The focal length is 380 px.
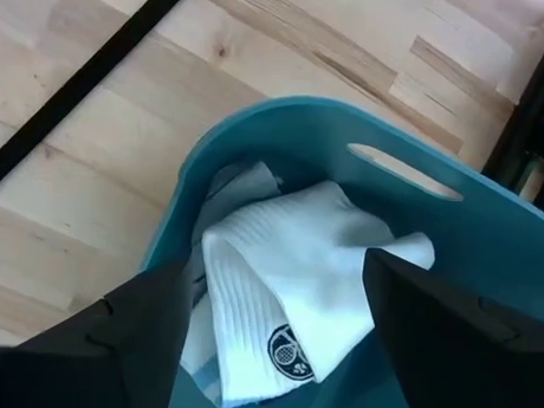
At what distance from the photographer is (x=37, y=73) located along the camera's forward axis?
0.678 ft

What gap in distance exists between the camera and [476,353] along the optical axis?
6.3 cm

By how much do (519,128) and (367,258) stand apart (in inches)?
9.11

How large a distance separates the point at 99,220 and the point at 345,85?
175 mm

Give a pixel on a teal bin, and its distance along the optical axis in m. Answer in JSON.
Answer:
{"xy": [490, 230], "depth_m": 0.191}

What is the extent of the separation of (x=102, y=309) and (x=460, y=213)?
181mm

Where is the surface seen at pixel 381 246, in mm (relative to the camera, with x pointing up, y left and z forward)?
(-23, -59, 213)

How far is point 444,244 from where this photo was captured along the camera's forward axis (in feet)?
0.748

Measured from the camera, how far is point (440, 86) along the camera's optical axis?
26.6 centimetres

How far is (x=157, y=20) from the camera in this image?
217 millimetres

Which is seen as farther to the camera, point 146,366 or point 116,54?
point 116,54

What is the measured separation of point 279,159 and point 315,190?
2.8cm

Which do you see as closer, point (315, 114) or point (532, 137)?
point (315, 114)

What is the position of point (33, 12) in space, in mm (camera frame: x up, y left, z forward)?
(105, 130, 202)

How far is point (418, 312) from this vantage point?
7.9cm

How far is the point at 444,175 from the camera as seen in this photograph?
0.163 m

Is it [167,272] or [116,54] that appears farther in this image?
[116,54]

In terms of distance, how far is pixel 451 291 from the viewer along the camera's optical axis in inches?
3.08
